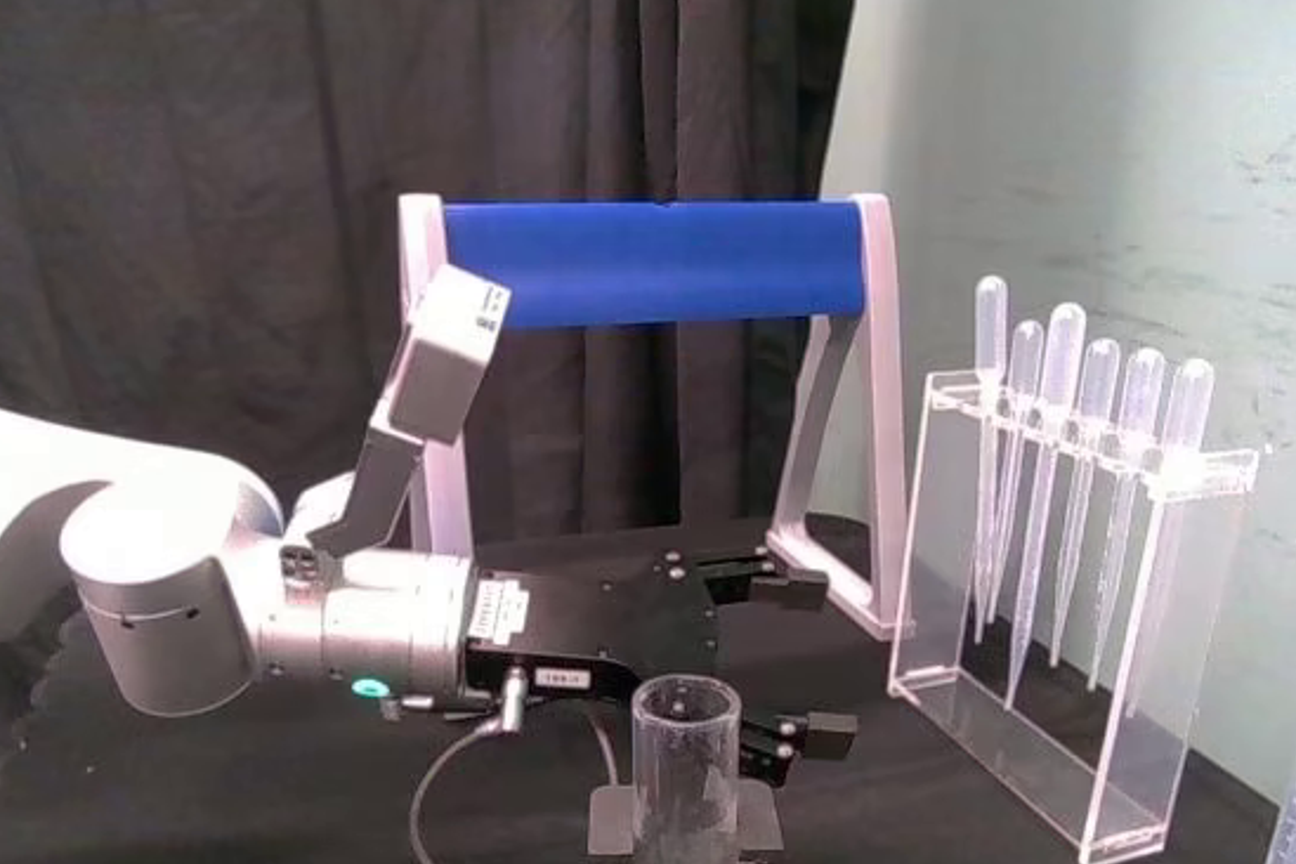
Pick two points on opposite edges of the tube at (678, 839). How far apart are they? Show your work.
Physical span: about 1.6 cm
Endpoints: (636, 839), (735, 839)
Span in the image = 735 - 636 = 99 px
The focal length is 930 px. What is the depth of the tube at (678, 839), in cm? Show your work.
Depth = focal length * physical span / span in the image = 930 * 1.6 / 99 = 15.0 cm
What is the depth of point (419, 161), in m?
1.129
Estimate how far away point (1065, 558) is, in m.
0.463
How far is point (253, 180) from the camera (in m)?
1.082
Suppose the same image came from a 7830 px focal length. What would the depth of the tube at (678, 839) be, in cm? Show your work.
Depth = focal length * physical span / span in the image = 7830 * 1.6 / 99 = 126.5 cm
